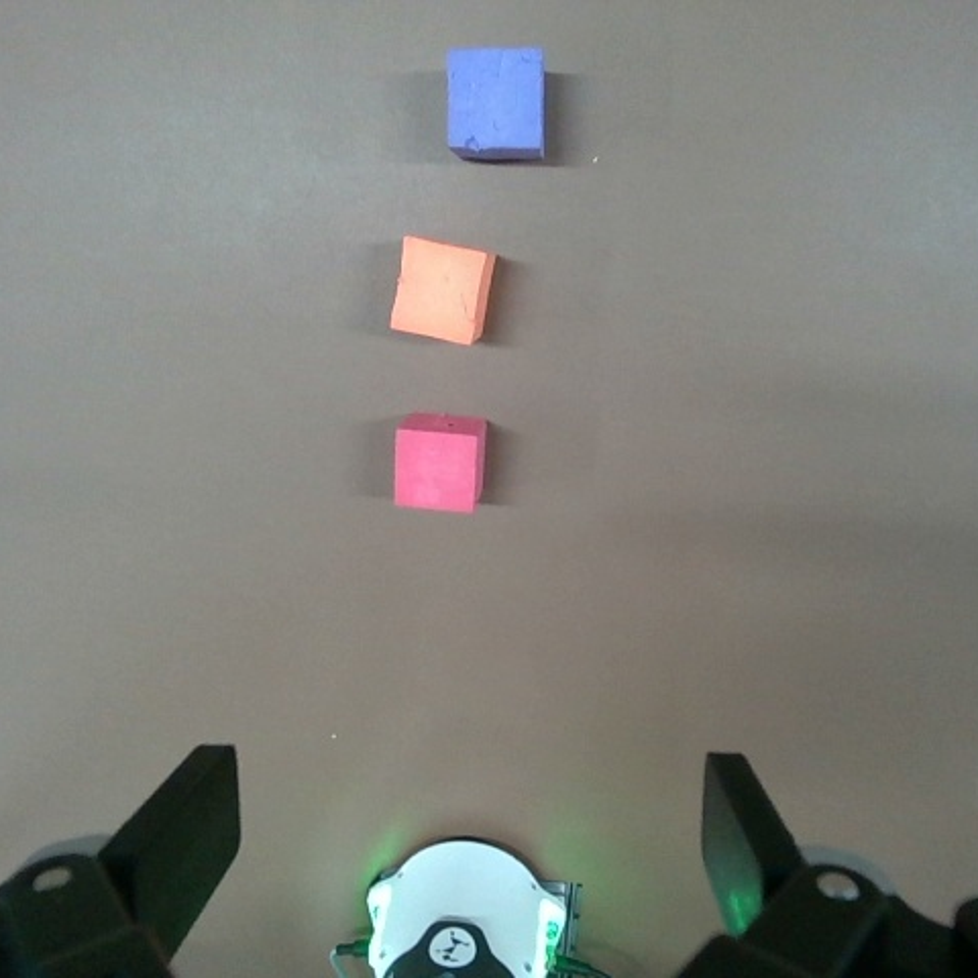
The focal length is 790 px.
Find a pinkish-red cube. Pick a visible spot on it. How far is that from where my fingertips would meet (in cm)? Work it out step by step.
Where the fingertips would meet: at (472, 796), depth ≈ 16.4 cm
Pinkish-red cube: at (437, 463), depth ≈ 57.7 cm
Ahead = object depth - fingertip depth = 57.7 - 16.4 = 41.3 cm
Right of the fingertips ≈ -5.1 cm
Down from the fingertips ≈ -8.7 cm
Distance = √(ahead² + right² + down²) = √(41.3² + (-5.1)² + (-8.7)²) = 42.5 cm
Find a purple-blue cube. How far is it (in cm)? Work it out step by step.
Position in the image: (498, 100)
Edge pixels: (447, 104), (545, 104)
Span in pixels = 545 - 447 = 98 px
Real span ≈ 6.3 cm
Distance from the camera = focal length · real span / span in pixels = 790 · 6.3 / 98 = 50.8 cm
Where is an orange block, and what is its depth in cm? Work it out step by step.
Position in the image: (443, 286)
Edge pixels: (433, 338), (450, 243)
Span in pixels = √((450 - 433)² + (338 - 243)²) = 97 px
Real span ≈ 6.4 cm
Distance from the camera = focal length · real span / span in pixels = 790 · 6.4 / 97 = 52.1 cm
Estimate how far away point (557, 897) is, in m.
0.75
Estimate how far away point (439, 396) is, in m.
0.62
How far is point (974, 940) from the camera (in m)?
0.10
